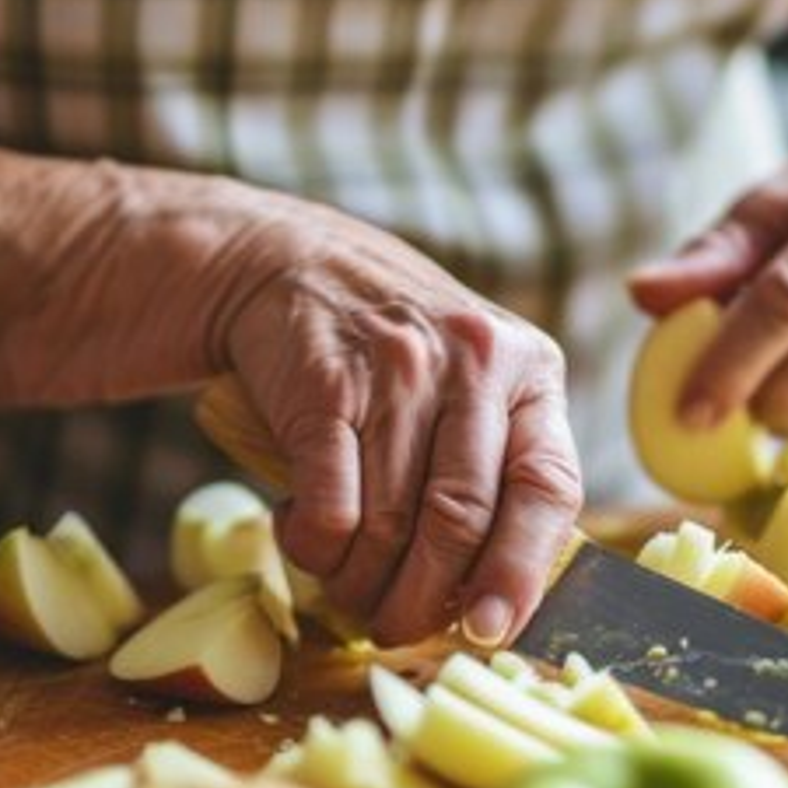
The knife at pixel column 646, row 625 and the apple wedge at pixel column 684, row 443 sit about 0.4 ft from each other.
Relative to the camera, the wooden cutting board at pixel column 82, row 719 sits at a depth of 3.8 ft.
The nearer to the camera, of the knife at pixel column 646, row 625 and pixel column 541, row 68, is the knife at pixel column 646, row 625.
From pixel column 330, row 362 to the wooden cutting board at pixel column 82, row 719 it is 0.4 ft.
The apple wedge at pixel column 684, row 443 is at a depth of 4.2 ft.
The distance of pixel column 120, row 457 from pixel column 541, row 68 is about 0.6 ft.
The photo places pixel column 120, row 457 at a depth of 4.4 ft.
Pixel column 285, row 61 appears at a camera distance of 4.3 ft.
